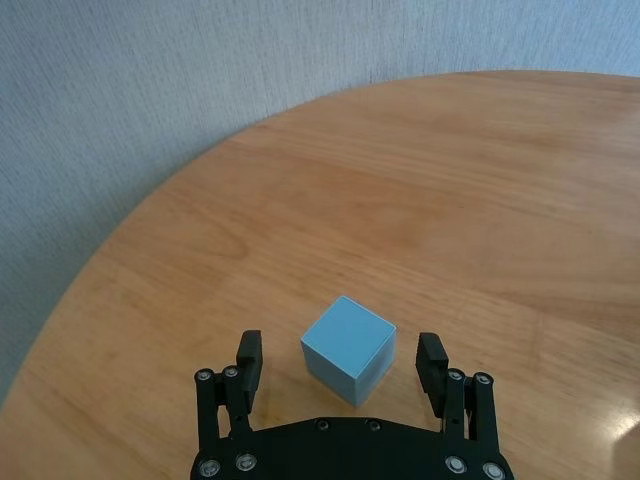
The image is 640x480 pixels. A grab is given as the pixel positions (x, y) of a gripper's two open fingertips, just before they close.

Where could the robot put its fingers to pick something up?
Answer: [[272, 391], [433, 356]]

